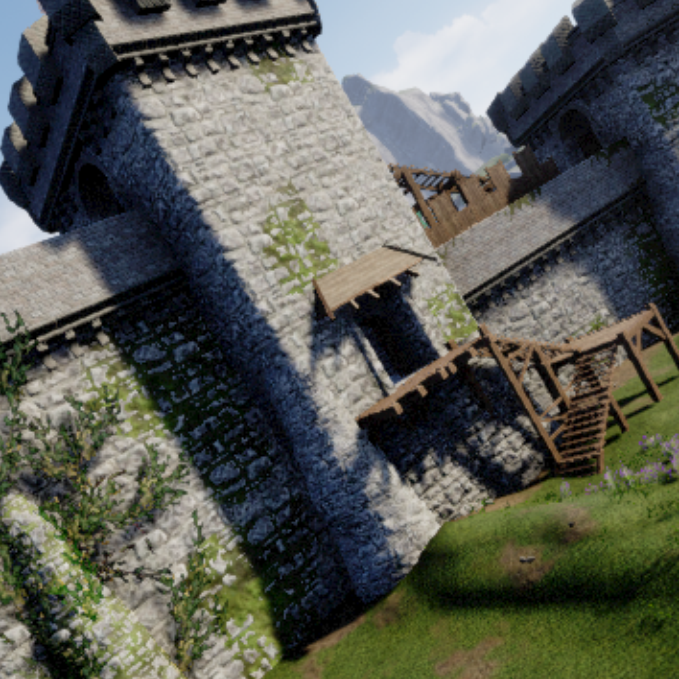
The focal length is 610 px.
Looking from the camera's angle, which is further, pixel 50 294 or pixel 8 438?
pixel 50 294

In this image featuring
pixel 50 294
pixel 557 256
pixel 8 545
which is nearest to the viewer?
pixel 8 545

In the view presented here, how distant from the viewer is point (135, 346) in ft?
69.4

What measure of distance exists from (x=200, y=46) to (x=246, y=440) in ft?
45.8

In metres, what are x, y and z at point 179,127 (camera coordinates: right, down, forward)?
(-5.54, -6.99, 21.93)

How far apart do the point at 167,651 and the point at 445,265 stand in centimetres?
2099

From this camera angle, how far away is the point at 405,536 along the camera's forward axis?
20523mm

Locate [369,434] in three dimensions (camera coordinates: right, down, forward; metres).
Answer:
(0.99, 3.42, 21.53)

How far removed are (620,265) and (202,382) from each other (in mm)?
24411

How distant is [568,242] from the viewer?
3399cm

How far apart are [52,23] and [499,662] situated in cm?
2291

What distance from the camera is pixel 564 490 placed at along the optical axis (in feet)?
71.4

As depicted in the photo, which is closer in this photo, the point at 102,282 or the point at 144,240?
the point at 102,282

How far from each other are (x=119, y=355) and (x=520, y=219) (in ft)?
69.9

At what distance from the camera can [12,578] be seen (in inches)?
627

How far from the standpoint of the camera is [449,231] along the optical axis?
105 ft

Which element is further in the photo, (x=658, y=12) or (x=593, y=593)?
(x=658, y=12)

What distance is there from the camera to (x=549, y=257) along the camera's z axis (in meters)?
33.7

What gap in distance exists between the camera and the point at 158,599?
59.9 feet

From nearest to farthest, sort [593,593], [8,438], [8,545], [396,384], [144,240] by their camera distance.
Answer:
[593,593] < [8,545] < [8,438] < [144,240] < [396,384]

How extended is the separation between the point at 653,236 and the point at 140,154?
1108 inches

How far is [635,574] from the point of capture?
47.7ft

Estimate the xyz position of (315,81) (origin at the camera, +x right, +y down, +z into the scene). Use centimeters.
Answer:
(-114, -1004, 2682)
